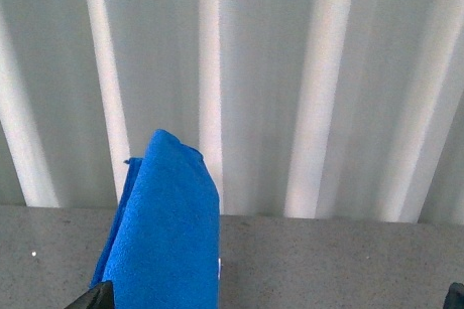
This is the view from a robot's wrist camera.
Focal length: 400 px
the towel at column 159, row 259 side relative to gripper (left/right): left
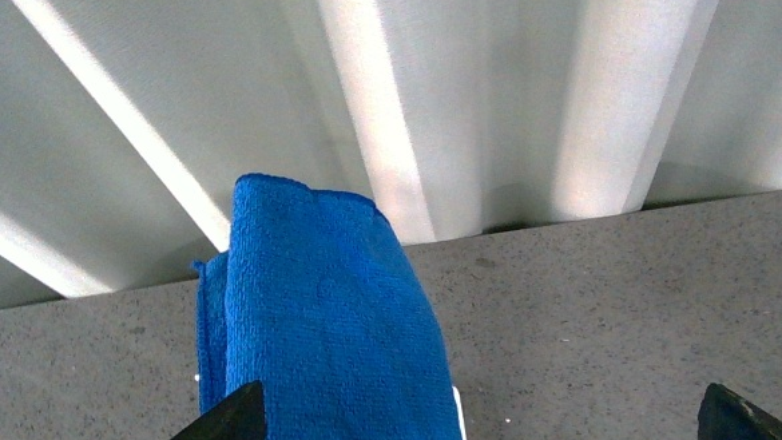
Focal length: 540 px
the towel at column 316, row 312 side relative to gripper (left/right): left
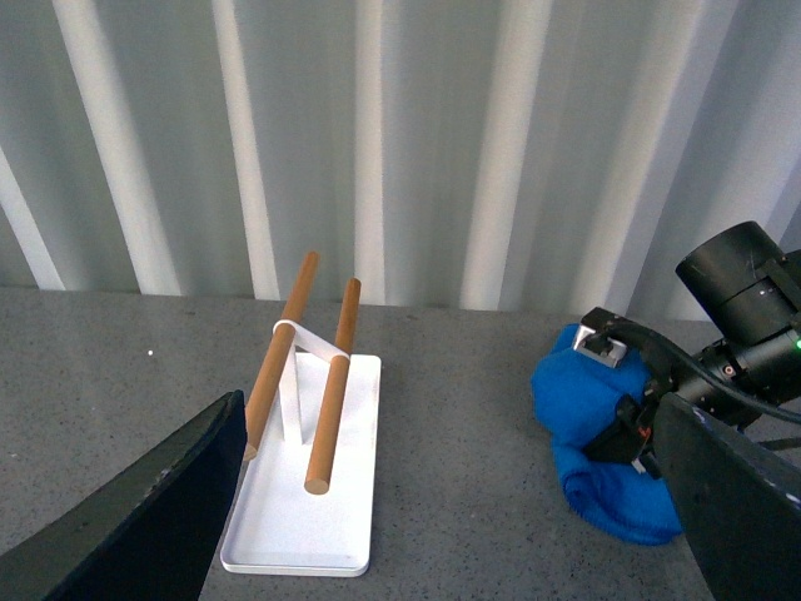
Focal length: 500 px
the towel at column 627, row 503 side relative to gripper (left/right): right
